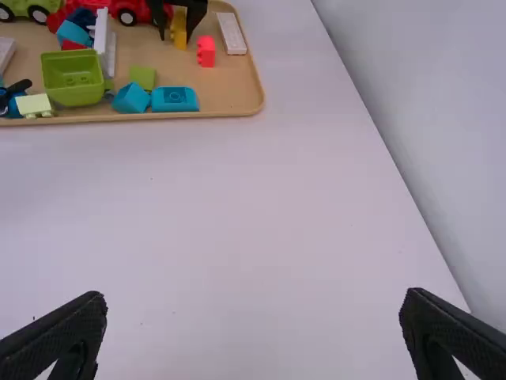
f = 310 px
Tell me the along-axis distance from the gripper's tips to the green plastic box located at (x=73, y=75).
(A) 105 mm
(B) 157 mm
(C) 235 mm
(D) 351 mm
D

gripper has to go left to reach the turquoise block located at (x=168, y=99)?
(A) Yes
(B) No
A

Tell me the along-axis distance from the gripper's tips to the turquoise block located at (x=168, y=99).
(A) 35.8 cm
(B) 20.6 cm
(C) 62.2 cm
A

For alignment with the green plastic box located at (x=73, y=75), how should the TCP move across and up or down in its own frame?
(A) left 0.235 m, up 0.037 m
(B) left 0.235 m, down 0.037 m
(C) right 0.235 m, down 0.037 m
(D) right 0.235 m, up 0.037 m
A

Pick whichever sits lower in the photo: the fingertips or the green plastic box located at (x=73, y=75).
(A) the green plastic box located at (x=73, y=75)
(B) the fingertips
B

